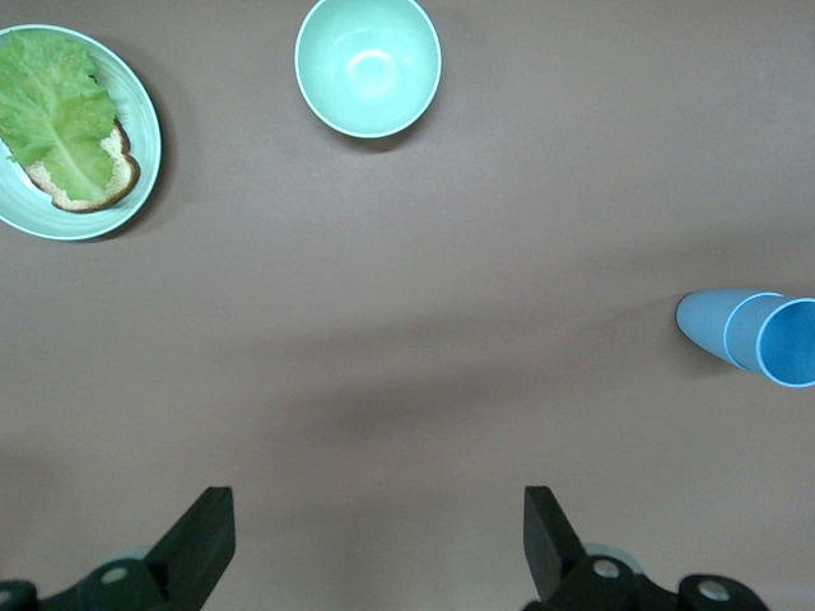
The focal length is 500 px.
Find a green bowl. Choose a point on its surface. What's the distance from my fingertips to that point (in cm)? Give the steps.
Where the fingertips would meet: at (380, 497), depth: about 16.4 cm
Green bowl: at (366, 54), depth: about 49.2 cm
Forward = object depth - fingertip depth = 49.2 - 16.4 = 32.8 cm
Right of the fingertips: about -3.5 cm
Down from the fingertips: about -32.0 cm
Distance = sqrt(forward^2 + right^2 + down^2) = sqrt(32.8^2 + (-3.5)^2 + (-32.0)^2) = 46.0 cm
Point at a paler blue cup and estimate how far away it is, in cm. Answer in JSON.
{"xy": [759, 331], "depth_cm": 42.3}
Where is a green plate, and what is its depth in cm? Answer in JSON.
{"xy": [27, 209], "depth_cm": 49.7}
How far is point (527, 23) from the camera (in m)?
0.50
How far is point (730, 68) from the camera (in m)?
0.52
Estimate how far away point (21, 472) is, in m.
0.56
